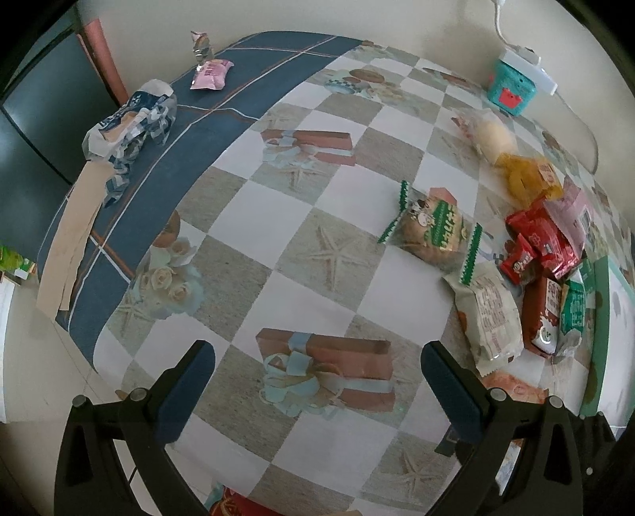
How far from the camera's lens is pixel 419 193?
195mm

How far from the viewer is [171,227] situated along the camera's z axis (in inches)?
7.36

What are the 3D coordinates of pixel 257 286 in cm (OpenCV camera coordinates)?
(-4.2, 1.0, 17.0)

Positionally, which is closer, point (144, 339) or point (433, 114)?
point (144, 339)

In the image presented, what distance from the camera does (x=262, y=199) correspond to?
19.3cm

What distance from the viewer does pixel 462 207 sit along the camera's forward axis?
0.192m

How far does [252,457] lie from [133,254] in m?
0.198

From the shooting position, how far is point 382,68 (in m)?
0.277

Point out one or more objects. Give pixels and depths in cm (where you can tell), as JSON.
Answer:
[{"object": "teal box", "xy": [512, 91]}, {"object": "pink packet", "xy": [210, 76], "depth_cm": 23.6}, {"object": "round biscuit pack", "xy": [433, 230], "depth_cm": 16.1}]

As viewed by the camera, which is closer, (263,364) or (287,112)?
(263,364)

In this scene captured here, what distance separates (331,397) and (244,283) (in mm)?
100

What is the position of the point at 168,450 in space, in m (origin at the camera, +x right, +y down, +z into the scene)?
(-0.115, 0.139, 0.126)

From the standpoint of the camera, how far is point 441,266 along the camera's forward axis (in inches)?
6.87

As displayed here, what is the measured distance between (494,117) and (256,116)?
285mm

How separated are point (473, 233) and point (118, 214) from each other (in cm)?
35.1

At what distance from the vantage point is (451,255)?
6.23 inches

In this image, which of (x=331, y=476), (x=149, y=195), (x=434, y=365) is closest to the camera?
(x=434, y=365)

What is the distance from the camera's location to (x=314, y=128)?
8.73 inches
